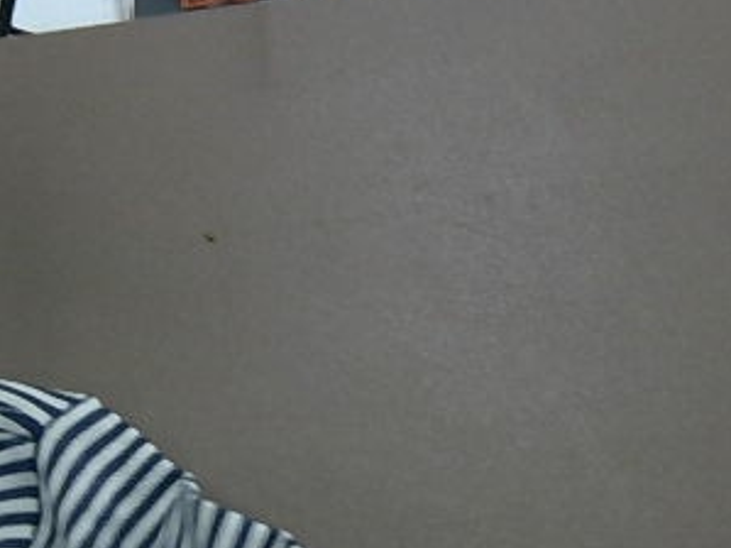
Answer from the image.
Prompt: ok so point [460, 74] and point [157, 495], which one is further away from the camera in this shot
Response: I think point [460, 74].

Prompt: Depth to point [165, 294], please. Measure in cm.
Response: I'd estimate 29.4 cm.

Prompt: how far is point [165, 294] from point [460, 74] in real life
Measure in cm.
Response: About 10.7 cm, straight-line.

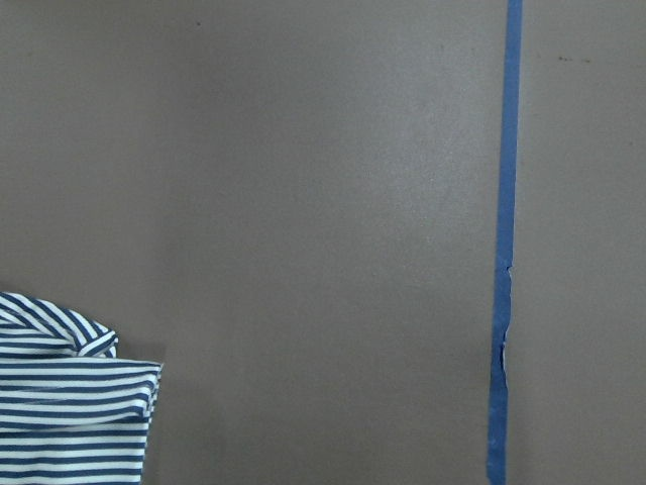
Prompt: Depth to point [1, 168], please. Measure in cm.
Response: I'd estimate 29.8 cm.

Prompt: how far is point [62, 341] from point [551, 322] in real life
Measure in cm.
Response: About 27.9 cm, straight-line.

